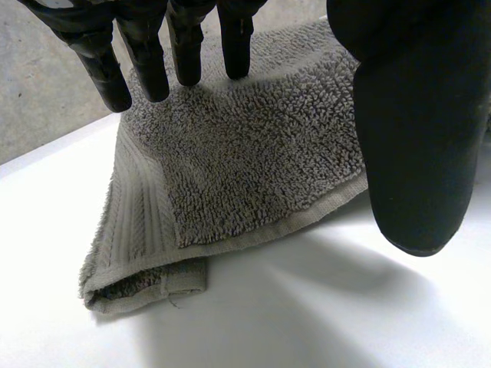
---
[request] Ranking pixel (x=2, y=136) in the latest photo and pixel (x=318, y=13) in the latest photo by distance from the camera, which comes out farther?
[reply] pixel (x=318, y=13) in the latest photo
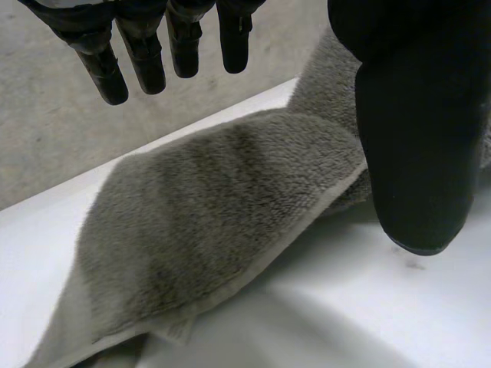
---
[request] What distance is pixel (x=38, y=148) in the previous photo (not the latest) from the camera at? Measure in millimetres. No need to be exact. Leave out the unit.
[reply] 598
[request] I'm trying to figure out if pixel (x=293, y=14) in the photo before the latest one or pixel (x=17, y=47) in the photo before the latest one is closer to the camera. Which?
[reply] pixel (x=17, y=47) in the photo before the latest one
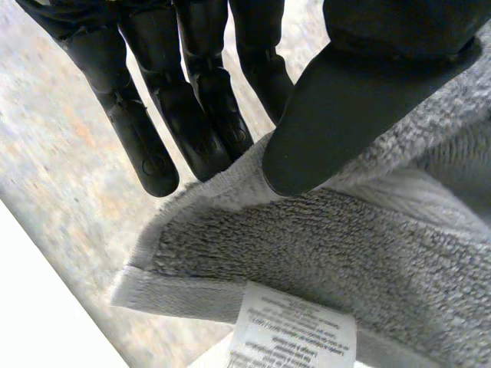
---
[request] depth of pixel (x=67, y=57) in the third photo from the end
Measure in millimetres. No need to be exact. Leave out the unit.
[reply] 596
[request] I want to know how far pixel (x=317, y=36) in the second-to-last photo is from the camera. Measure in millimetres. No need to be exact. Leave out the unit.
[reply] 946
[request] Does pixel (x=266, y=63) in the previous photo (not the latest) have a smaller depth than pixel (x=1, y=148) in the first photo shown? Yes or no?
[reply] No.
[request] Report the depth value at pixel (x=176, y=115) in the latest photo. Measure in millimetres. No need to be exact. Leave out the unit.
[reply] 130
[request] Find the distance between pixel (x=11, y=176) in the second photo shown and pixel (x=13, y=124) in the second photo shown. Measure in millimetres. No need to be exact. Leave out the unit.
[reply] 106
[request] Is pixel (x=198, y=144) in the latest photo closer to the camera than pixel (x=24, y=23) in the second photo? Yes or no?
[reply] Yes.
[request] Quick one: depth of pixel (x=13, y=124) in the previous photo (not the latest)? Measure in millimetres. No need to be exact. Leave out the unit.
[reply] 594
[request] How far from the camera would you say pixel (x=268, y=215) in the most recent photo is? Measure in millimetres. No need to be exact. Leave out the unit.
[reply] 127
